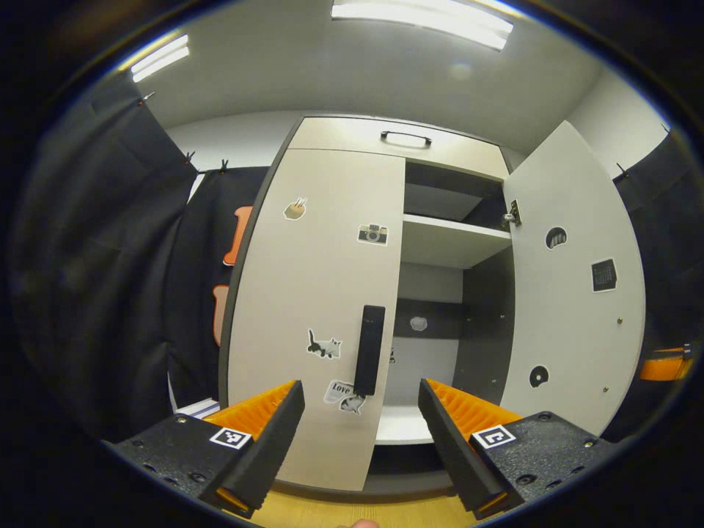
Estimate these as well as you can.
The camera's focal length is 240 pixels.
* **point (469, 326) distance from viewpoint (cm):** 56
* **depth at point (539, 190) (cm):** 30
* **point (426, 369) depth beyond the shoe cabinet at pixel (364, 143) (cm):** 15
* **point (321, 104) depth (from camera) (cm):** 163
